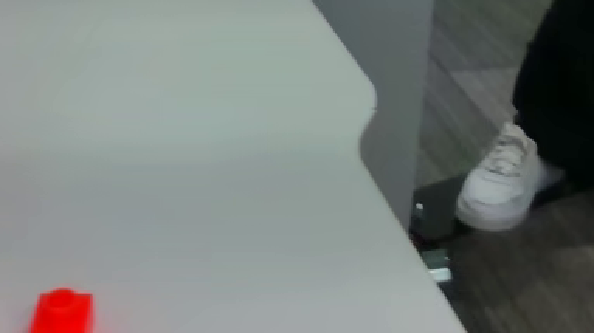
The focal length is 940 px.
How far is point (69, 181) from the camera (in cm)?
34.8
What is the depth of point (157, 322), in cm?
27.8
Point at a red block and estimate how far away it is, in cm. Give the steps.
Position in the image: (64, 316)
Edges: (33, 320), (92, 323)
Apparent span = √((92 - 33)² + (323 - 320)²) = 59 px
Physical span ≈ 1.6 cm
Depth = focal length × physical span / apparent span = 940 × 1.6 / 59 = 25.5 cm
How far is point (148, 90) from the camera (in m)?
0.413
